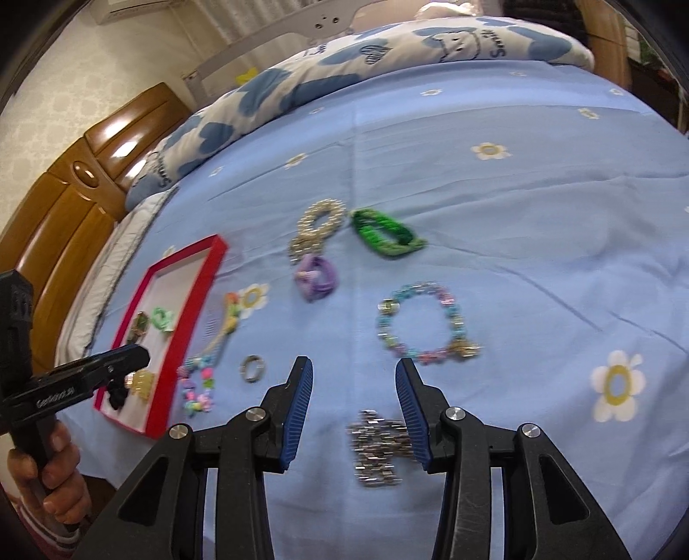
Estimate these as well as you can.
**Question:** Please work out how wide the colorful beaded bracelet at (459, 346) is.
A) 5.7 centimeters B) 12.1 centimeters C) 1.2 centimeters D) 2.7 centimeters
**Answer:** A

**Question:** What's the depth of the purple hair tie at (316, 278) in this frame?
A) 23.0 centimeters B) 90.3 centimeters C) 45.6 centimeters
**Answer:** A

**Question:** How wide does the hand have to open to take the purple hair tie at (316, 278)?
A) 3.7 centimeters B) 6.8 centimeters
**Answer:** A

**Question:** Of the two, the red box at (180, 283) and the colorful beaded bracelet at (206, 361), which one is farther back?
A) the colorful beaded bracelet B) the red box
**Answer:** B

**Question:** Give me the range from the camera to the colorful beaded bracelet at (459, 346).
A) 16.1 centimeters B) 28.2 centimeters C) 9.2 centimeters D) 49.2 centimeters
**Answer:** A

